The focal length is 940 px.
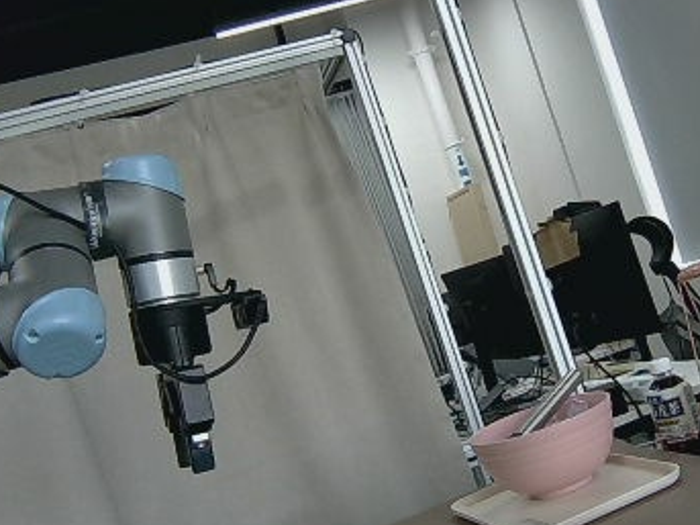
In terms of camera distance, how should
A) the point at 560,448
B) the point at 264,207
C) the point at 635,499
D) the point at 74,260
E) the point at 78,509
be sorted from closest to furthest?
the point at 74,260 < the point at 635,499 < the point at 560,448 < the point at 78,509 < the point at 264,207

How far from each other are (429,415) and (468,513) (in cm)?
79.4

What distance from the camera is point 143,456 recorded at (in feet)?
6.34

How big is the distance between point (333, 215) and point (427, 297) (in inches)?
10.67

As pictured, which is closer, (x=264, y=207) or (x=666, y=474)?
(x=666, y=474)

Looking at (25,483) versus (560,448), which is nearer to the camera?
(560,448)

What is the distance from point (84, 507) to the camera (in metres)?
1.89

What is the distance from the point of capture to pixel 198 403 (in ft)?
3.06

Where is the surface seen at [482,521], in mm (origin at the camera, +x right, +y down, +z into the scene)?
(163, 321, 1147)

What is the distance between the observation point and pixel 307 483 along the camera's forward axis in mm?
1962

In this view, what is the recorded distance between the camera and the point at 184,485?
1.93 metres

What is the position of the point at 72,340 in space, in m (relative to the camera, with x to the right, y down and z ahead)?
(-0.246, 0.070, 0.877)

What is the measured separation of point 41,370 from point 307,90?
1.30 meters

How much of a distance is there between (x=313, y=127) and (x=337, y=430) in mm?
650

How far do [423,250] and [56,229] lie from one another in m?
1.22

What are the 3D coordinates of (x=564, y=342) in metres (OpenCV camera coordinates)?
(0.331, 0.123, 1.432)

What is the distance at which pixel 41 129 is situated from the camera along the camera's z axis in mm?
1983

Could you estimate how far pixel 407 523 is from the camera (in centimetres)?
133.4

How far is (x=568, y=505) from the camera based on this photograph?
1118mm

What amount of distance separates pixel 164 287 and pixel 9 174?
1.14m

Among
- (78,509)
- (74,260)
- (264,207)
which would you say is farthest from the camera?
(264,207)

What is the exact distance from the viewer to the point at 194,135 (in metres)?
2.04

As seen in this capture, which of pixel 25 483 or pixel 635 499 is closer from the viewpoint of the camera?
pixel 635 499
